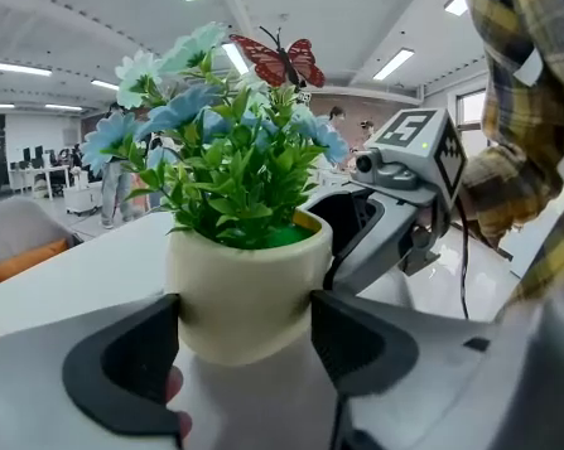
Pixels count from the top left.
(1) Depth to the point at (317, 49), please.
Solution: 2.51 meters.
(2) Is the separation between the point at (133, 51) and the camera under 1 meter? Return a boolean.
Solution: False
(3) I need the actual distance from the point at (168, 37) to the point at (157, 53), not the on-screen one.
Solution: 0.49 meters.
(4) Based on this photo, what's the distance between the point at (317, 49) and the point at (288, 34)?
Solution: 0.72 meters.
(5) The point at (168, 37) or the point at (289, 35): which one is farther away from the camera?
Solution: The point at (289, 35).
